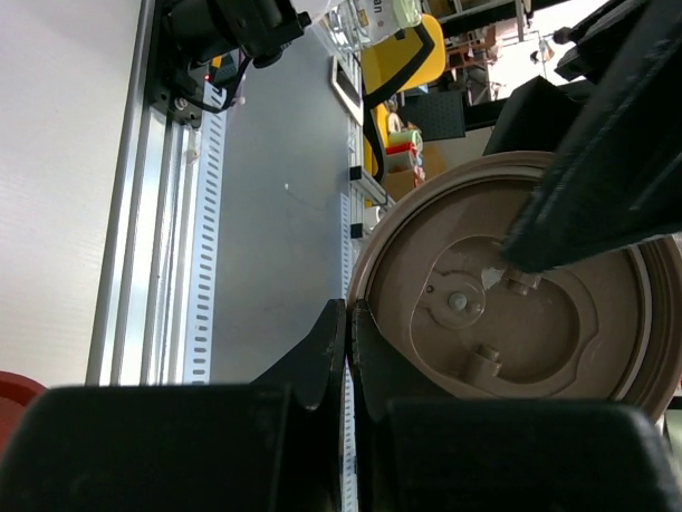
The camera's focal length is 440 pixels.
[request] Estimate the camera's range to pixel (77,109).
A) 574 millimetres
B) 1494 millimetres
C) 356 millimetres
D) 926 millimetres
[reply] C)
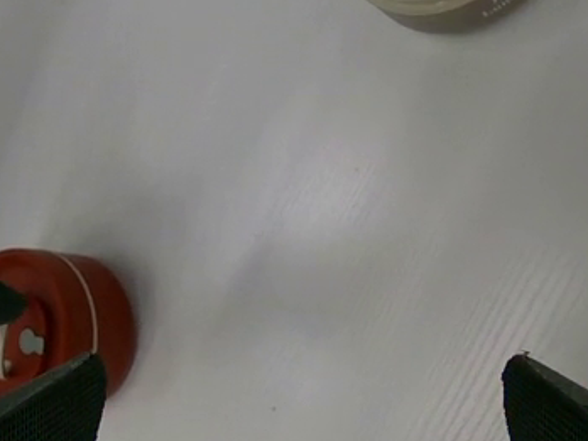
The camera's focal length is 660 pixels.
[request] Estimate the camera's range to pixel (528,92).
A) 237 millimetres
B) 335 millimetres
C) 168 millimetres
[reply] B)
